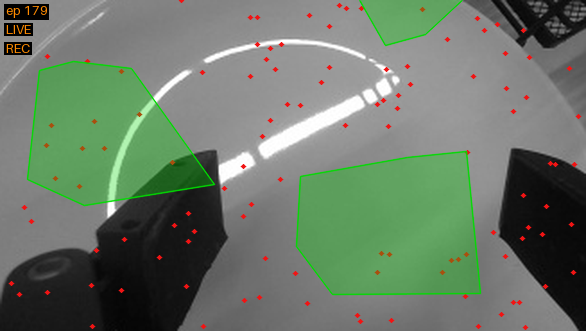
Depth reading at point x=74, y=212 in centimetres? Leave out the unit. 12.8
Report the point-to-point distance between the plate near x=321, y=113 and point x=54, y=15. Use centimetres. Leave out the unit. 10.9
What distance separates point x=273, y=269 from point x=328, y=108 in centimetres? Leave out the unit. 6.3
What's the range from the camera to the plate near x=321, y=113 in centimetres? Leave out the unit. 14.9
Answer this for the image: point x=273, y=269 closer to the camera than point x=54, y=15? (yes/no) Yes
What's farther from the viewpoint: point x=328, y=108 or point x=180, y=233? point x=328, y=108
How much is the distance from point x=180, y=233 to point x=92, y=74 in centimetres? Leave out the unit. 8.6
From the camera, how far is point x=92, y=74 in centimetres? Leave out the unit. 13.4
